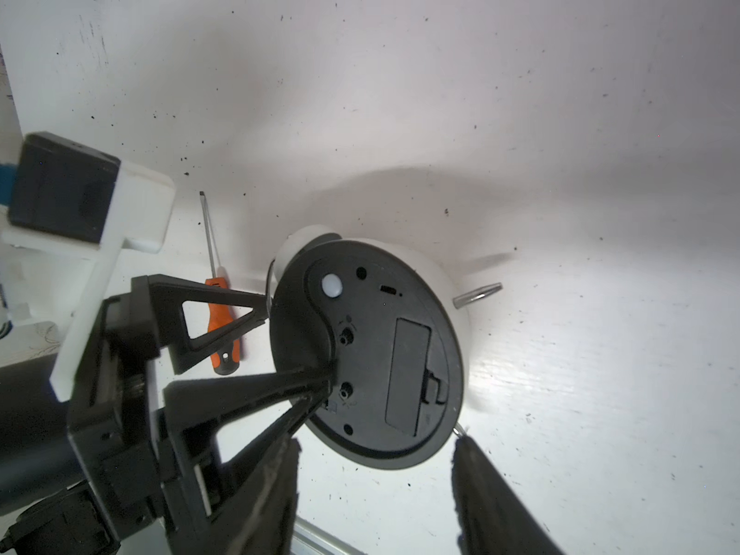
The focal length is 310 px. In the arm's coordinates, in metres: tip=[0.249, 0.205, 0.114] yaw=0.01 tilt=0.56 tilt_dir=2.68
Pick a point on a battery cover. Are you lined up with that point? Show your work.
Battery cover: at (406, 378)
Spot straight below the gripper: (431, 369)
Error right in the picture: about -0.012 m
Error up in the picture: about -0.007 m
Picture right, in the arm's axes = (cos(yaw), sin(yaw)) = (cos(0.01), sin(0.01)) = (1.000, 0.010)
Picture up, in the arm's axes = (-sin(yaw), cos(yaw)) = (-0.010, 1.000)
Move = error right * picture right + error up * picture up = -0.012 * (1.000, 0.010) + (-0.007) * (-0.010, 1.000) = (-0.012, -0.007) m
New position = tip + move = (0.249, 0.205) + (-0.012, -0.007) = (0.237, 0.198) m
Length of the move = sqrt((-0.012)^2 + (-0.007)^2) = 0.014 m
Lined up (within 0.02 m)? 0.014 < 0.02, so yes
